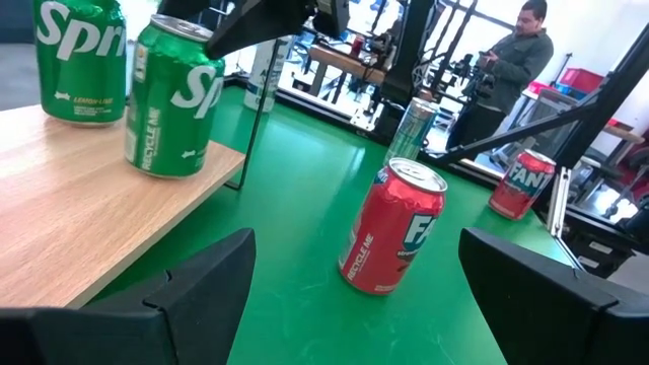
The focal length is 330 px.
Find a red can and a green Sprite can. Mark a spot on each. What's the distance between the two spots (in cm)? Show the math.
Red can: pixel (404, 201), depth ~ 27.8 cm
Green Sprite can: pixel (176, 87), depth ~ 25.5 cm
Difference across the image ~ 20.3 cm
Depth difference = 27.8 - 25.5 = 2.3 cm
Distance = sqrt(difference across the image**2 + depth difference**2) = sqrt(20.3**2 + 2.3**2) = 20.4 cm
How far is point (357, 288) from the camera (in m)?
0.33
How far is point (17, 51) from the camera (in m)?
2.47
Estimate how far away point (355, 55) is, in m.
2.13
